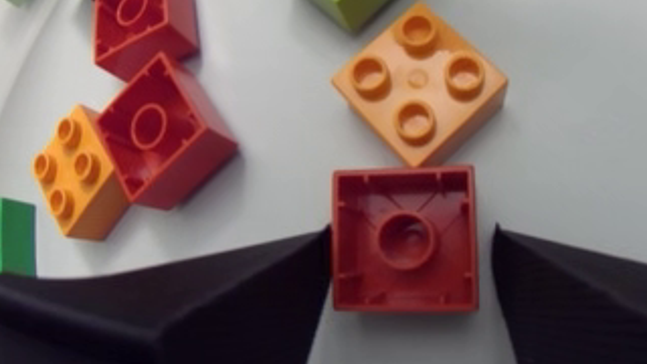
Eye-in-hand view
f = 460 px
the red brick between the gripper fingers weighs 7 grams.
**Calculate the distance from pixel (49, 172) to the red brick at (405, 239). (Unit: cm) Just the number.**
11.6

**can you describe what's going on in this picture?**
several chunky toy bricks in red, orange and green are scattered on a pale, smooth surface. two black gripper fingers reach in from the bottom, on either side of an upside-down red brick. some of the other bricks are cut off by the edges of the photo.

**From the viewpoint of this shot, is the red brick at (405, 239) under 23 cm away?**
yes

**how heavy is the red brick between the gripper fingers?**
it weighs 7 grams.

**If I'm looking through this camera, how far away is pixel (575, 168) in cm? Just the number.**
10.8

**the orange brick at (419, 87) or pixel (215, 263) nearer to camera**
pixel (215, 263)

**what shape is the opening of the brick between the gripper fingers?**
it's square, with a round tube in the middle.

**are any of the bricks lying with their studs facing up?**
yes, there are orange ones with their studs showing.

